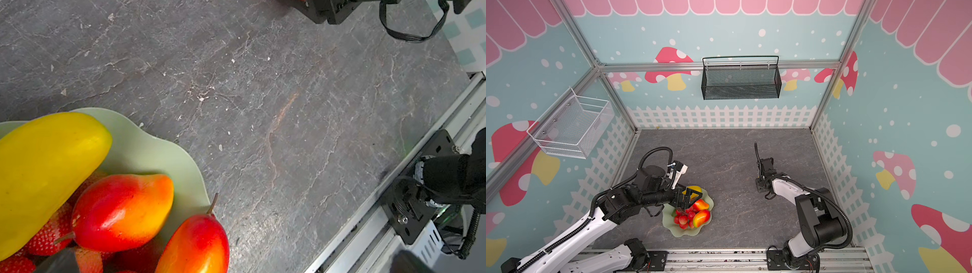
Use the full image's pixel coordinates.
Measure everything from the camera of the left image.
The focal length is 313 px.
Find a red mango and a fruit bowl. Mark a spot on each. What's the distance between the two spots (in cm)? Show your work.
Red mango: at (123, 209), depth ≈ 21.3 cm
Fruit bowl: at (147, 141), depth ≈ 25.1 cm
Offset across the image ≈ 3.9 cm
Depth offset = 25.1 - 21.3 = 3.8 cm
Straight-line distance = sqrt(offset across the image^2 + depth offset^2) = sqrt(3.9^2 + 3.8^2) = 5.4 cm
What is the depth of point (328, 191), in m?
0.395
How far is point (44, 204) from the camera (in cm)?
18.5
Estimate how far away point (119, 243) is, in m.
0.214
